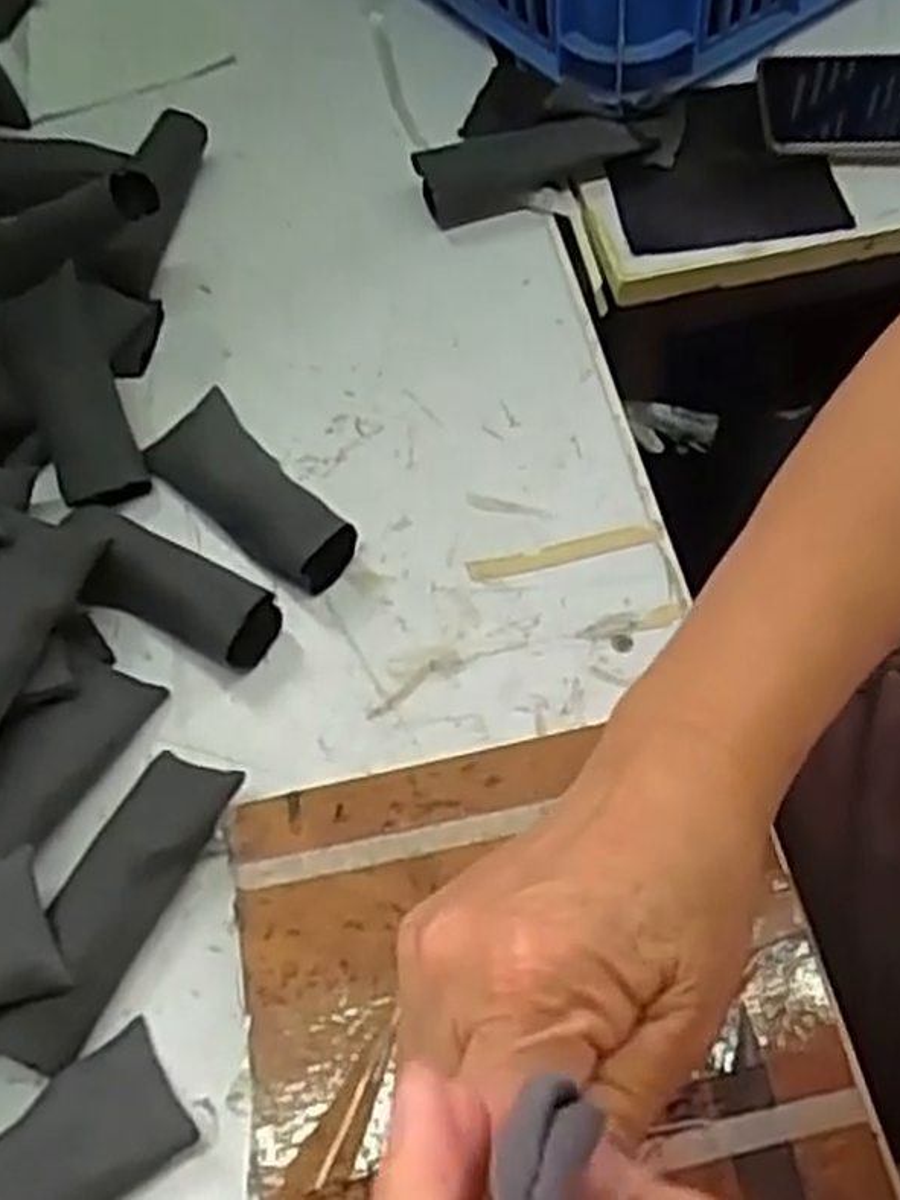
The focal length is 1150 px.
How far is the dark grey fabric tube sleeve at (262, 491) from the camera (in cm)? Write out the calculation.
Endpoints: (177, 422), (333, 584)
True span ≈ 9.1 cm
Span in the image = sqrt((333 - 177)^2 + (584 - 422)^2) = 225 px
Distance = focal length * true span / span in the image = 1150 * 9.1 / 225 = 46.5 cm
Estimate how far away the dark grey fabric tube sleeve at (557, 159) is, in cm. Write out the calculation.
Endpoints: (422, 194), (685, 120)
True span ≈ 13.3 cm
Span in the image = sqrt((685 - 422)^2 + (194 - 120)^2) = 273 px
Distance = focal length * true span / span in the image = 1150 * 13.3 / 273 = 56.0 cm
